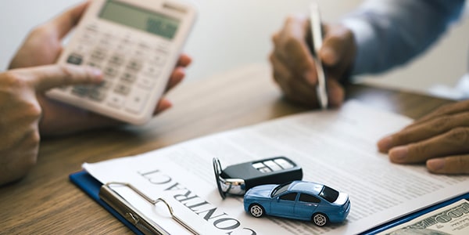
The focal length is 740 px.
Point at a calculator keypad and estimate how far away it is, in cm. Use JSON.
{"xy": [119, 67], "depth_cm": 73.4}
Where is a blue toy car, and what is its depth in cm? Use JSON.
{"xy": [298, 202], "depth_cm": 53.7}
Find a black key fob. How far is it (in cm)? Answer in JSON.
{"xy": [255, 175], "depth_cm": 57.9}
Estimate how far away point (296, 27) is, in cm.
81.6
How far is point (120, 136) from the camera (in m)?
0.72
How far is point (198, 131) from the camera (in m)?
0.72
